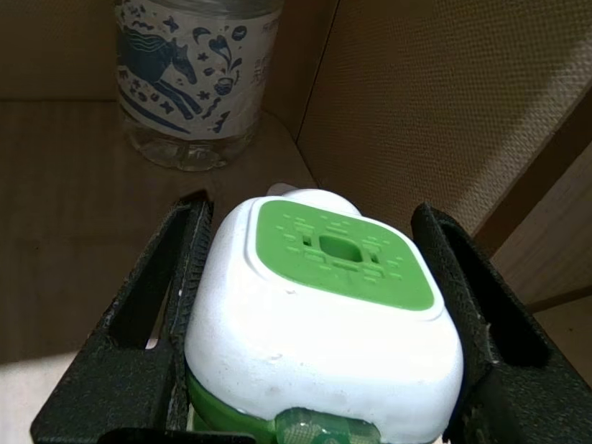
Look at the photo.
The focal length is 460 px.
Find which of the surface at (141, 395) and the surface at (144, 299) lies farther from the camera.
The surface at (144, 299)
Depth estimate for the surface at (336, 365), please.
7.1 cm
The surface at (241, 335) and the surface at (288, 51): distance?
19.2 cm
So how far away from us is the surface at (432, 358) in this picture?
7.6 cm
Depth estimate for the surface at (288, 51), please.
23.3 cm
Where along the depth axis is the surface at (367, 389), counting from the camera?
7.2 cm
